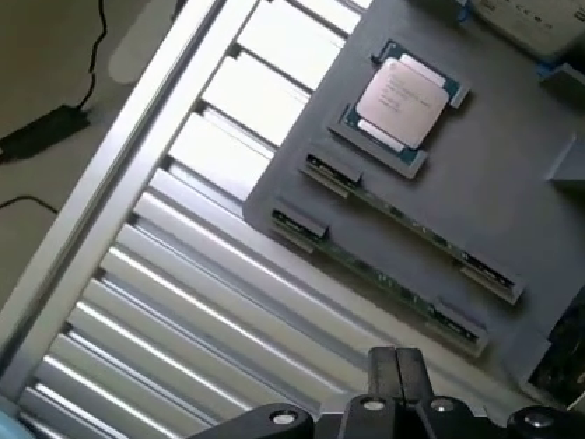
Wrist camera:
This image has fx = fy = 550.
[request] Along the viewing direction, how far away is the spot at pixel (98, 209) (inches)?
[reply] about 13.8 in
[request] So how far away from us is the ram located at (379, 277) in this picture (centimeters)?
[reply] about 31.0 cm
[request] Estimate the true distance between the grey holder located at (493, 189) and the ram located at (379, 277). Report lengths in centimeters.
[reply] about 8.5 cm
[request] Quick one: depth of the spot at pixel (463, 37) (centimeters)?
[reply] about 31.1 cm
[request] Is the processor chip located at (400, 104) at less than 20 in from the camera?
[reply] yes
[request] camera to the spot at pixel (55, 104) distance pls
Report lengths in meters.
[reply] about 1.260 m
